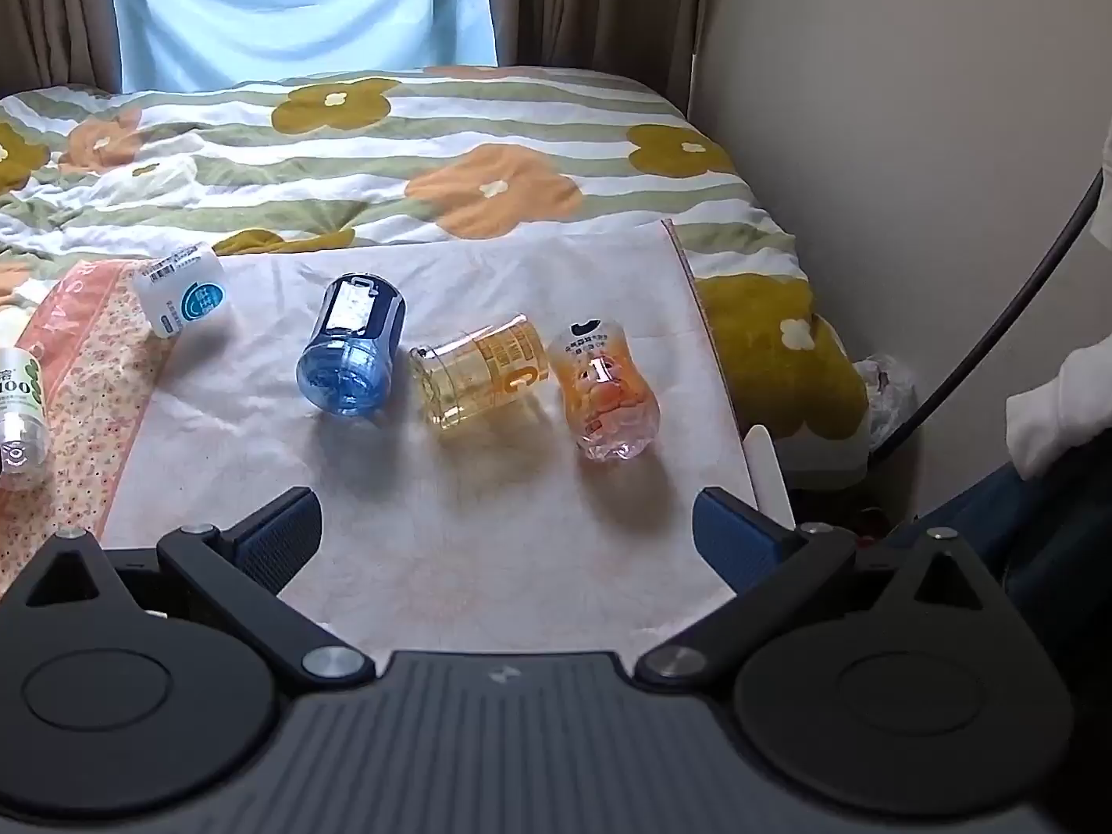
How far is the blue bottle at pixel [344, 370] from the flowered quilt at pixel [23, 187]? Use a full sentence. The 3D distance between the blue bottle at pixel [344, 370] and the flowered quilt at pixel [23, 187] comes to 115.3 cm.
